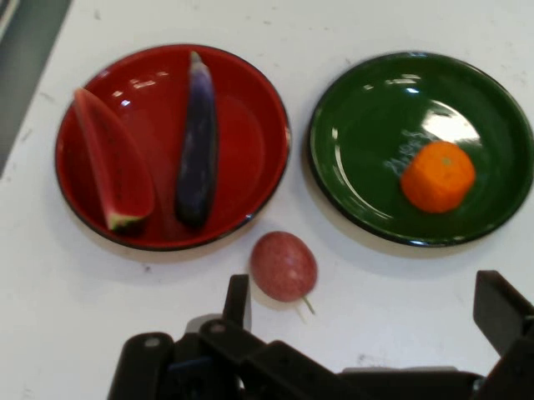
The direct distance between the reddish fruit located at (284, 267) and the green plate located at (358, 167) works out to 15.6 cm.
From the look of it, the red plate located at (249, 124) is 55.9 cm from the camera.
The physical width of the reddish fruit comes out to 6.6 cm.
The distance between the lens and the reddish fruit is 43.6 cm.
